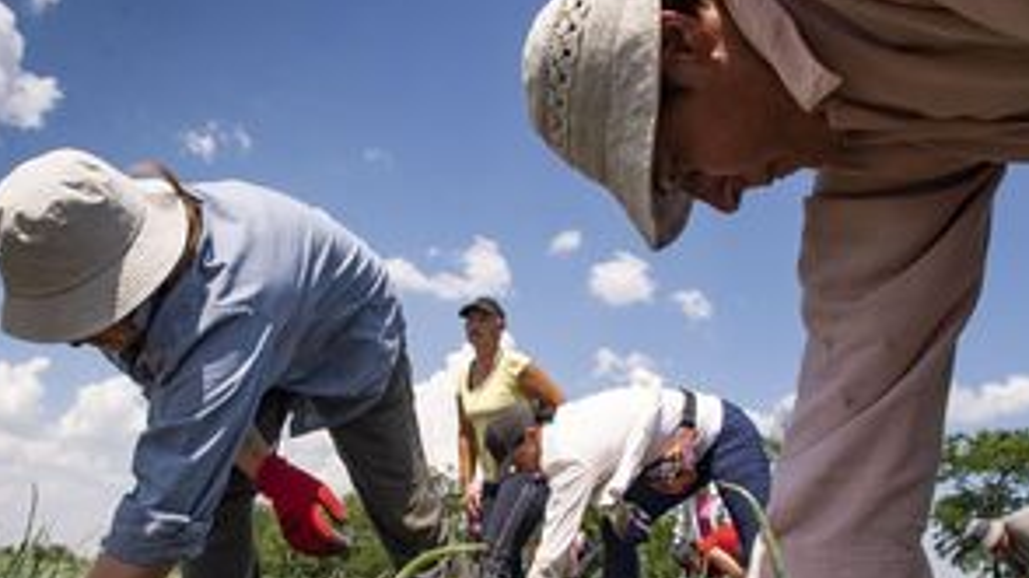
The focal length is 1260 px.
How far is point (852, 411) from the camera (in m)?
1.28
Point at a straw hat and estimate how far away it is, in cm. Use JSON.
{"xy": [607, 85], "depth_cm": 121.2}
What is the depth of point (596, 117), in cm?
123.6
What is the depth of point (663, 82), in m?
1.22
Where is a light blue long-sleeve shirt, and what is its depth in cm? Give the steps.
Position in the image: (243, 355)
Edge pixels: (120, 558), (330, 218)
Apparent size = sqrt((330 - 120)^2 + (558 - 218)^2) = 400 px
True size ≈ 62.0 cm
Depth = focal length * true size / apparent size = 1260 * 62.0 / 400 = 195.3 cm
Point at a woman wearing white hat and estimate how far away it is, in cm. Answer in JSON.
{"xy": [211, 401], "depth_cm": 182.6}
